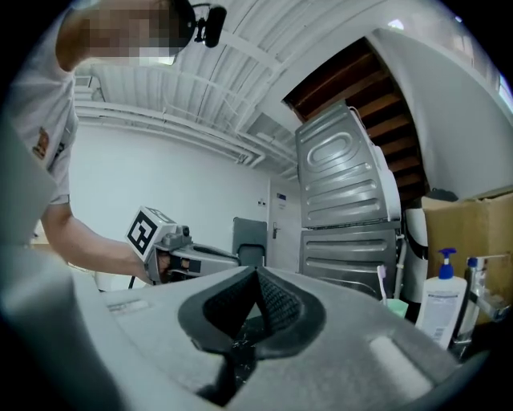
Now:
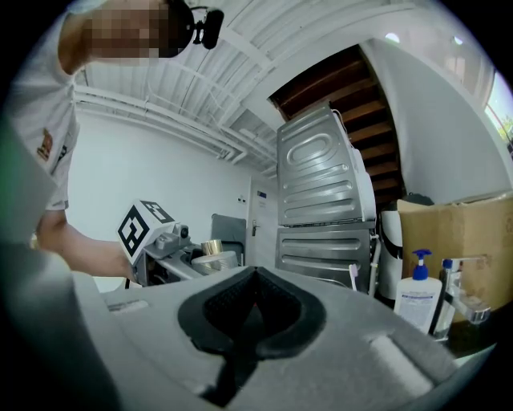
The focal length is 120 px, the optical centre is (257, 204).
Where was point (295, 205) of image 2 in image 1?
[318, 207]
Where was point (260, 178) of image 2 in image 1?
[279, 180]
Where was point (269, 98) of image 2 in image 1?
[283, 100]
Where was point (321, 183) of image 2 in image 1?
[344, 183]
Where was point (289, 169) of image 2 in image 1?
[310, 171]
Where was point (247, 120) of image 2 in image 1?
[263, 124]
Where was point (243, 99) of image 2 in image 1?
[257, 104]
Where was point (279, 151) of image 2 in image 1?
[299, 153]
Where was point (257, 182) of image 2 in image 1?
[276, 184]
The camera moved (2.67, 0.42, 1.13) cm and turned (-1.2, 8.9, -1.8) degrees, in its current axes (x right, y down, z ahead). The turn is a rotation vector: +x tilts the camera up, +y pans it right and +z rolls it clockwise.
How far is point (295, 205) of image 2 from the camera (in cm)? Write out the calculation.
In image 1: (318, 207)
Lens distortion: small
With the camera's turn undone = (318, 207) rotated by (1.2, -8.9, 1.8) degrees = (296, 206)
Parallax in x = 296 - 295 = 1 px, too small to triangulate
Depth by eye ≈ 70.3 cm
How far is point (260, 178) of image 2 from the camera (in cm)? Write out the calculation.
In image 1: (279, 180)
Lens distortion: small
With the camera's turn undone = (279, 180) rotated by (1.2, -8.9, 1.8) degrees = (261, 178)
Parallax in x = 261 - 260 = 1 px, too small to triangulate
Depth by eye ≈ 306.3 cm
